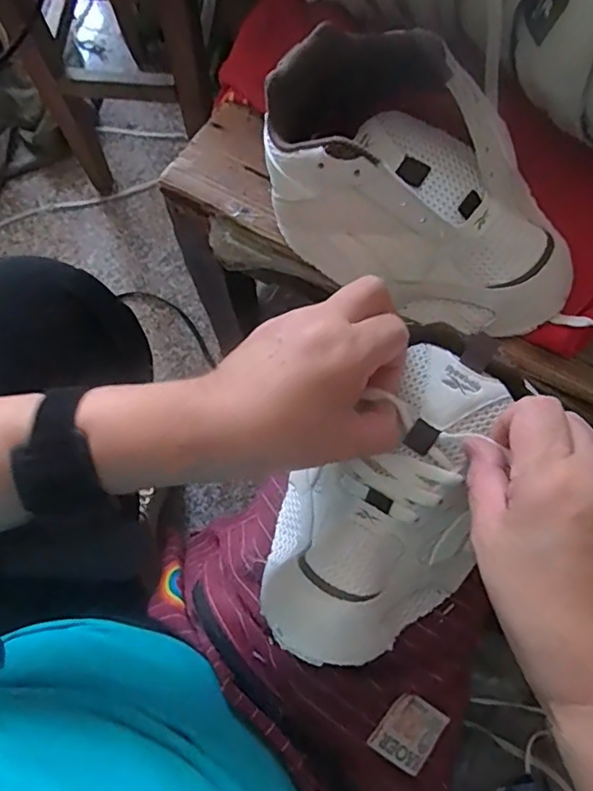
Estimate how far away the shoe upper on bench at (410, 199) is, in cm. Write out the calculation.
Edges: (325, 22), (488, 334)
True size ≈ 22.1 cm
Apparent size = √((488 - 325)² + (334 - 22)²) = 352 px
Focal length ≈ 560 px
Distance from the camera = focal length · true size / apparent size = 560 · 22.1 / 352 = 35.2 cm
